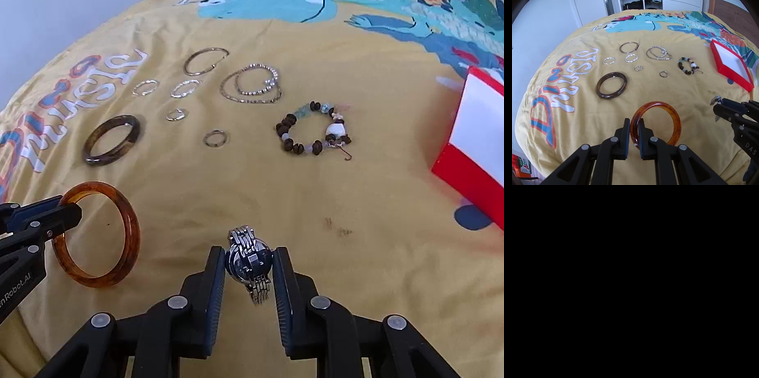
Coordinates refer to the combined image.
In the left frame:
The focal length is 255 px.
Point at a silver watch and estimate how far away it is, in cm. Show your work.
Location: (247, 262)
Opposite edges: (232, 277), (269, 247)
Apparent span = √((269 - 232)² + (277 - 247)²) = 48 px
Physical span ≈ 2.2 cm
Depth = focal length · physical span / apparent span = 255 · 2.2 / 48 = 11.7 cm
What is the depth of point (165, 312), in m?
0.070
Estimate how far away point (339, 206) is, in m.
0.177
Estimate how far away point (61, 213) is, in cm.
13.9
